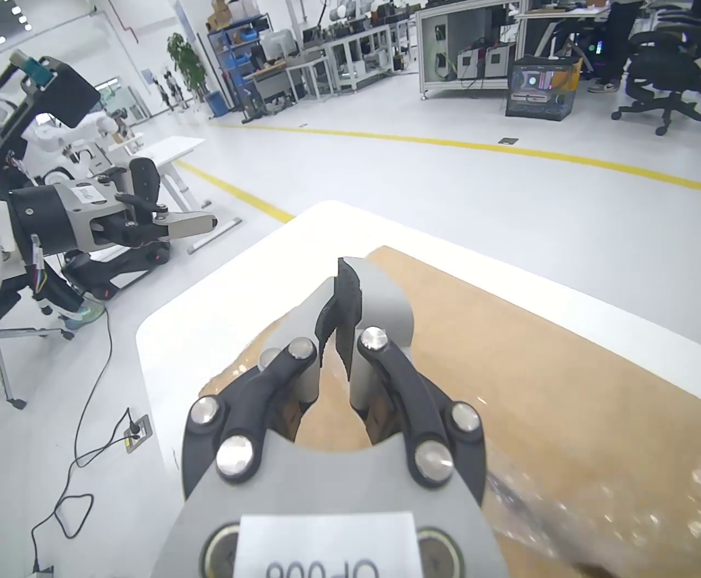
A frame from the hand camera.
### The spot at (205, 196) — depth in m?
Roughly 2.73 metres

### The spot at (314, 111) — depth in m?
Roughly 4.02 metres

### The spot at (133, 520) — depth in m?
Roughly 0.82 metres

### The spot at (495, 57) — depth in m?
Roughly 2.35 metres

